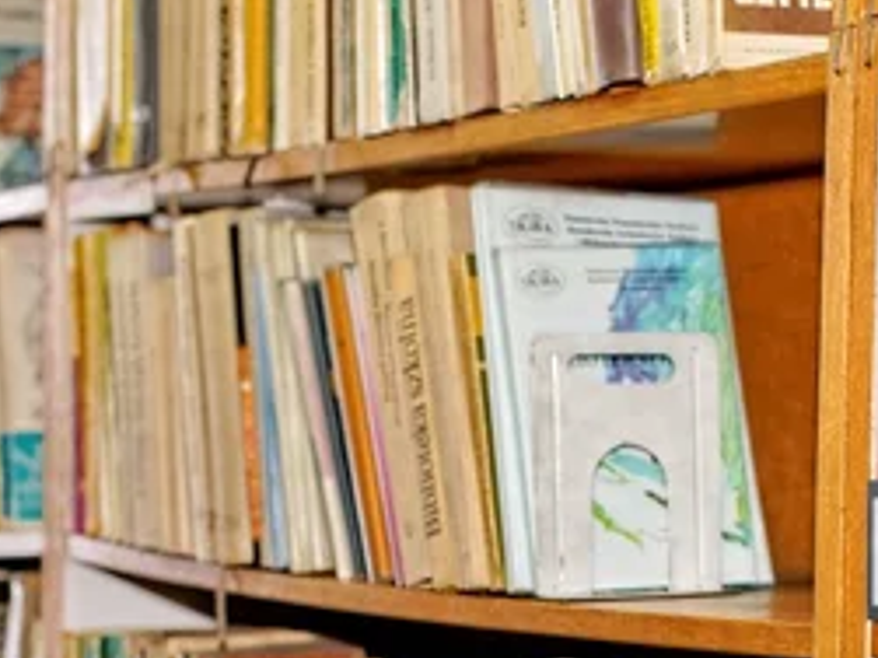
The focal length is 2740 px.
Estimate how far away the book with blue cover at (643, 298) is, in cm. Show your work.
Edges: (685, 202), (736, 588)
Physical size ≈ 23.4 cm
Size in pixels = sqrt((736 - 685)^2 + (588 - 202)^2) = 389 px
Depth = focal length * physical size / size in pixels = 2740 * 23.4 / 389 = 164.8 cm
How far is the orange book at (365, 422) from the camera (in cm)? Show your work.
Edges: (334, 267), (387, 582)
Physical size ≈ 20.8 cm
Size in pixels = sqrt((387 - 334)^2 + (582 - 267)^2) = 319 px
Depth = focal length * physical size / size in pixels = 2740 * 20.8 / 319 = 178.7 cm
